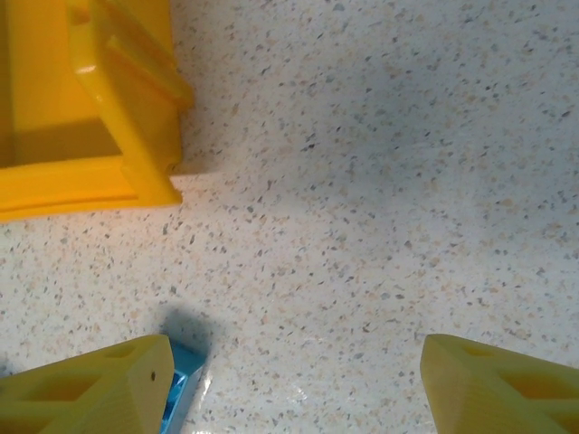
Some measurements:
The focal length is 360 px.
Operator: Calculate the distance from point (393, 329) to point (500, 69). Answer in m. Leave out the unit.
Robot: 0.128
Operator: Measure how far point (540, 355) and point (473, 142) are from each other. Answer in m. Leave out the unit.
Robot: 0.099
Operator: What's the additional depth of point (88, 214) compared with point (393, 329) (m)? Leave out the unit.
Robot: 0.030
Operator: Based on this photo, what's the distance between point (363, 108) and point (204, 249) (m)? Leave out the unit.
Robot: 0.105
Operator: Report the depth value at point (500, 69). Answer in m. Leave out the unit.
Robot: 0.158
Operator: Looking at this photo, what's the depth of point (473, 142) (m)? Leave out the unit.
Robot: 0.160
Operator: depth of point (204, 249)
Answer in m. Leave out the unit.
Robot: 0.182
